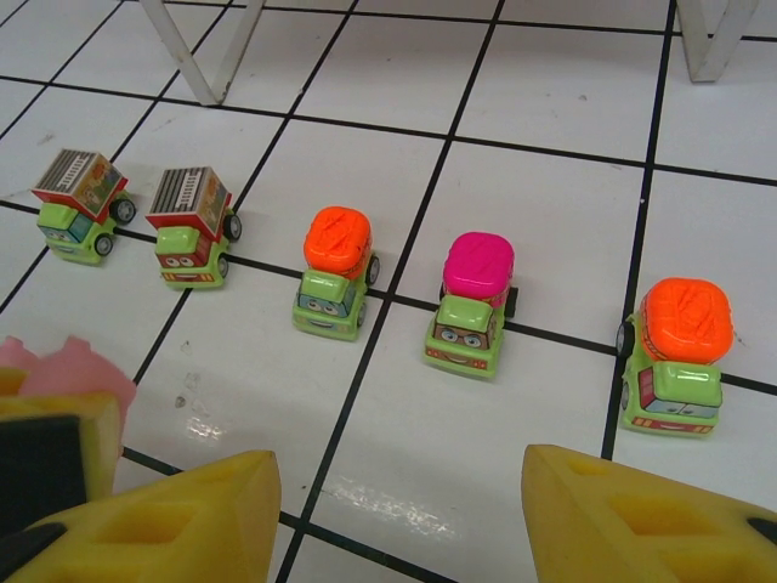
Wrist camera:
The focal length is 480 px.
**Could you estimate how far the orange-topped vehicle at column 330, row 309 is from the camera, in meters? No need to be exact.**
about 0.20 meters

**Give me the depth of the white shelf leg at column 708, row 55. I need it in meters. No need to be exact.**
about 0.24 meters

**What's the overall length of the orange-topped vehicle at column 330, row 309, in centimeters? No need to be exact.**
about 6 centimeters

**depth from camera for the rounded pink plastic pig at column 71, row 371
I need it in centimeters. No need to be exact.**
about 15 centimeters

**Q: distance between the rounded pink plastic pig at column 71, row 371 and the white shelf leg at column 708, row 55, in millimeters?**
about 308 millimeters

